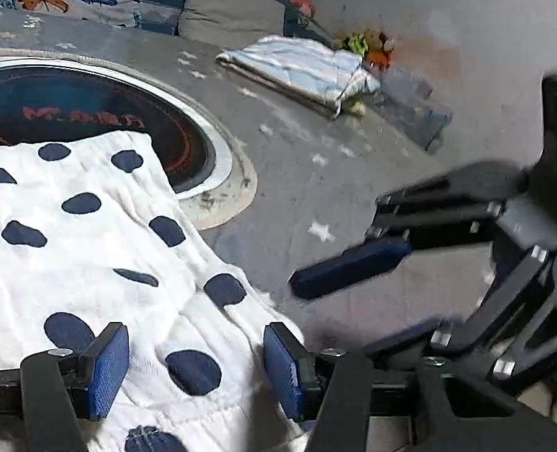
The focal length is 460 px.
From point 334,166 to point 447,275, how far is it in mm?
179

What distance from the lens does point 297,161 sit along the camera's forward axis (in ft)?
1.594

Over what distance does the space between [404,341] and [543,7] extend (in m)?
2.163

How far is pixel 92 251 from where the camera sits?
0.186 metres

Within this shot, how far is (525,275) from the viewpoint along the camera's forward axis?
17.2 centimetres

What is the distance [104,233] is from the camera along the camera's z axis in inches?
7.96

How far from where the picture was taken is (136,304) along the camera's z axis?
6.70 inches

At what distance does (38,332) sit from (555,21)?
7.281 feet

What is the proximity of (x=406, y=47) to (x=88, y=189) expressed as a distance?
2.334 m

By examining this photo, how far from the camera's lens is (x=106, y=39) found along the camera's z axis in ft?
1.863

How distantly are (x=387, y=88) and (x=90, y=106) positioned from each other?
183.0 cm

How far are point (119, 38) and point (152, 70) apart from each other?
0.117 meters

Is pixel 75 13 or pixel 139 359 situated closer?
pixel 139 359

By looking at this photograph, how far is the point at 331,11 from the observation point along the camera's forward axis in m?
2.586

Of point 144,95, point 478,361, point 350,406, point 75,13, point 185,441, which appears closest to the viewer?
point 350,406

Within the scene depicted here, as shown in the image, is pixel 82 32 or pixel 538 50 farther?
pixel 538 50

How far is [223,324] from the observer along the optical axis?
0.177 m

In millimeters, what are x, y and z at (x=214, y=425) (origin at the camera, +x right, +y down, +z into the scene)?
(-19, 64, 138)

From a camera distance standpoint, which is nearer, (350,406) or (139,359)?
(350,406)

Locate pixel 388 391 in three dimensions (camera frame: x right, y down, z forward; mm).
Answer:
(25, 36, 96)

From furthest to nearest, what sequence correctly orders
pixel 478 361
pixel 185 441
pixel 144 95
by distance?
pixel 144 95 → pixel 478 361 → pixel 185 441

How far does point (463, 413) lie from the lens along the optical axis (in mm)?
86

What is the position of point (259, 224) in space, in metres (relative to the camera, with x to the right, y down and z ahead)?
(-0.014, -0.001, 0.350)
